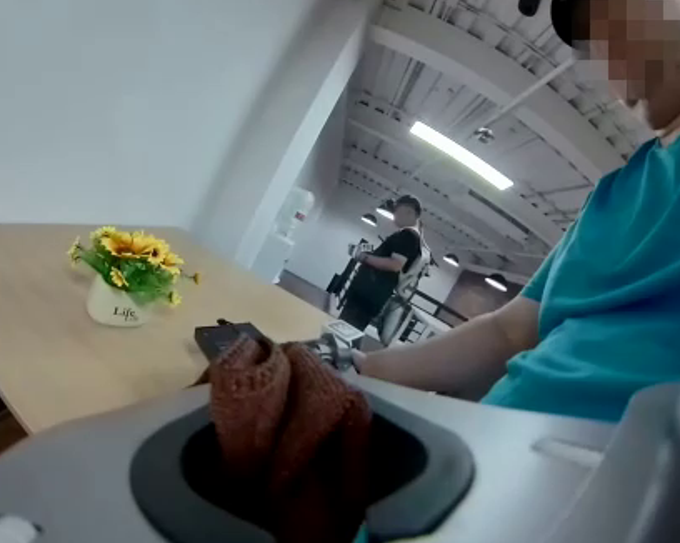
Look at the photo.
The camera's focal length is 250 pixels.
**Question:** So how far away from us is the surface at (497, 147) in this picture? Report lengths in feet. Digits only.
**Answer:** 8.9

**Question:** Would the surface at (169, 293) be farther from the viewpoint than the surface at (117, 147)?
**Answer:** no

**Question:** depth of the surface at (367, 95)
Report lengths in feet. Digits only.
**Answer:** 9.6

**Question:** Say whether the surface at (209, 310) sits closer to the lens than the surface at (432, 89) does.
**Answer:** yes

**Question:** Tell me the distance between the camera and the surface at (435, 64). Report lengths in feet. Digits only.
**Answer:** 5.1

